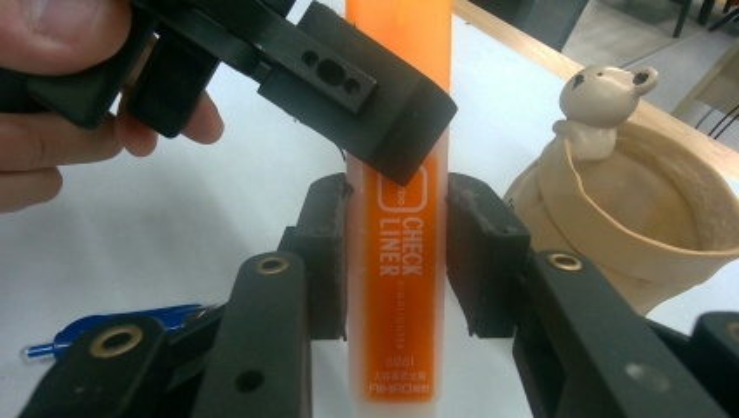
Query: Estimate the camera's range to the point at (108,300). Use m. Format: JSON
Result: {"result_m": 0.158}
Query: Estimate how far the point at (473,215) lies from the orange highlighter at (398,216) in the physical scene. Use m. Format: JSON
Result: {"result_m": 0.017}
Query: Please estimate how far the point at (556,54) lies from the point at (405,89). Use m. Format: JSON
Result: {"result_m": 0.457}
Query: Which of the two, the point at (724,197) or the orange highlighter at (398,216), is further from the camera? Format: JSON
Result: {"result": "point at (724,197)"}
Query: How much more distant than the point at (405,89) is the point at (736,263) in m? Format: JSON
Result: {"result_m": 0.161}
Query: Depth order question: does the point at (556,54) come after the point at (305,128) going away from the camera? Format: JSON
Result: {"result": true}
